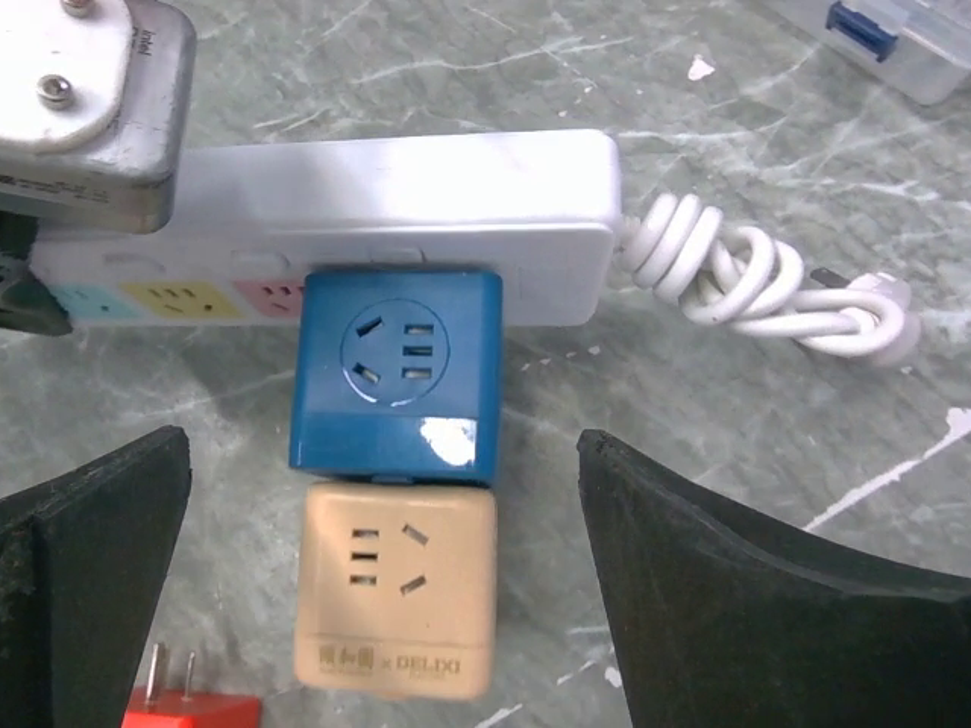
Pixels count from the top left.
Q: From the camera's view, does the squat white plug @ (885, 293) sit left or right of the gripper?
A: right
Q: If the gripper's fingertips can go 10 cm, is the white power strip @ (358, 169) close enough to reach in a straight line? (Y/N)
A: Y.
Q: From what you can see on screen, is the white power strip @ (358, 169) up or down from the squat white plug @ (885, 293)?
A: up
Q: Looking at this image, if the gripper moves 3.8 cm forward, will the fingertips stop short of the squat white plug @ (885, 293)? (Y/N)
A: Y.
